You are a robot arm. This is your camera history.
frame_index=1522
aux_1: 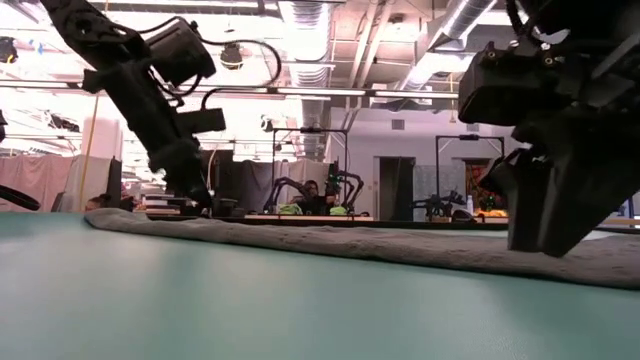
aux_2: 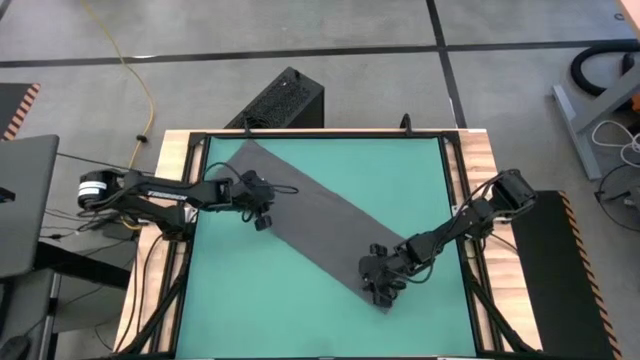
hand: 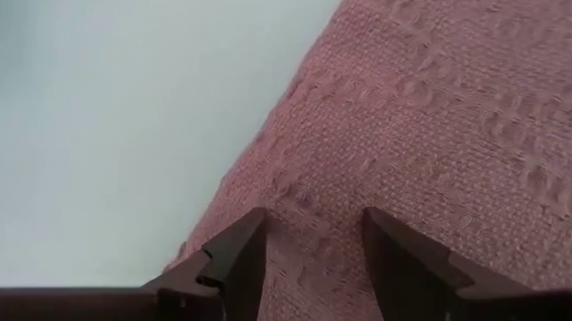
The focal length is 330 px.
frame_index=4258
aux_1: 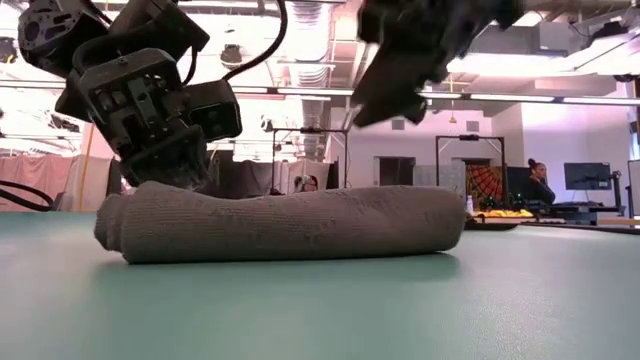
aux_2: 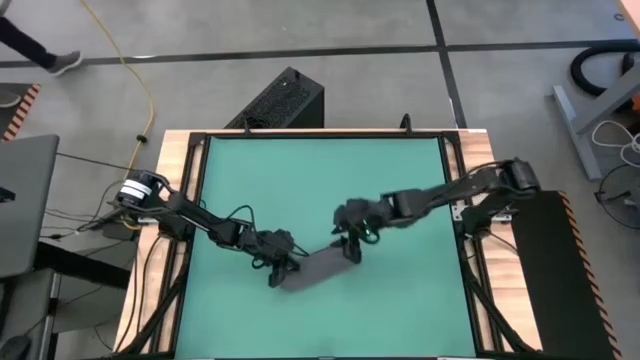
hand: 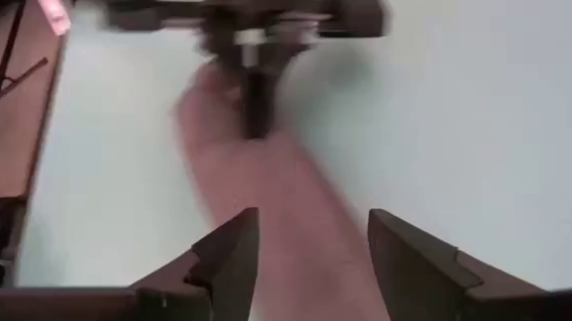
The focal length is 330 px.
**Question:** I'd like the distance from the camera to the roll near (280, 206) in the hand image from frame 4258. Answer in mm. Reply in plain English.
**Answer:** The range from the camera to the roll near (280, 206) in the hand image from frame 4258 is 239 millimetres.

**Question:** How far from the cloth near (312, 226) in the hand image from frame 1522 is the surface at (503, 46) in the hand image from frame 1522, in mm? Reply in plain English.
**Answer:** A straight line from the surface at (503, 46) in the hand image from frame 1522 to the cloth near (312, 226) in the hand image from frame 1522 would be 89 millimetres long.

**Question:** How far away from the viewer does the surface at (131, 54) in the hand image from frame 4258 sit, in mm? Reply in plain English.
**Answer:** Measured from the camera, the surface at (131, 54) in the hand image from frame 4258 is 353 millimetres away.

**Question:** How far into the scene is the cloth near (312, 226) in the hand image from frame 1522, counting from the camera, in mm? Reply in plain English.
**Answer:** The z-distance from the camera to the cloth near (312, 226) in the hand image from frame 1522 is 116 millimetres.

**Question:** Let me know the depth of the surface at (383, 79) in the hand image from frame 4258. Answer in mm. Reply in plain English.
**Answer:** The camera is separated from the surface at (383, 79) in the hand image from frame 4258 by 263 millimetres.

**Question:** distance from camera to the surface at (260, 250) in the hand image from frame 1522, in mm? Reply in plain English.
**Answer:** Along the camera's viewing axis, the surface at (260, 250) in the hand image from frame 1522 is 94 millimetres out.

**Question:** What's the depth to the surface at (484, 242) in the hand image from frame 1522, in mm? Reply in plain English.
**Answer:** The distance from the camera to the surface at (484, 242) in the hand image from frame 1522 comes out to 104 millimetres.

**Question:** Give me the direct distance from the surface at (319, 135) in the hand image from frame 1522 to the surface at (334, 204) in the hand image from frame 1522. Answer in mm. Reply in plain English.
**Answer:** Straight-line distance, the surface at (319, 135) in the hand image from frame 1522 to the surface at (334, 204) in the hand image from frame 1522: 26 millimetres.

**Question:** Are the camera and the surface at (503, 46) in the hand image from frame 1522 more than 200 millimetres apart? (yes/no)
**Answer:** No

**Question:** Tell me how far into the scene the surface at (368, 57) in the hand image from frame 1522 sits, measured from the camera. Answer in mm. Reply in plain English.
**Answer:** Relative to the camera, the surface at (368, 57) in the hand image from frame 1522 sits at a depth of 124 millimetres.

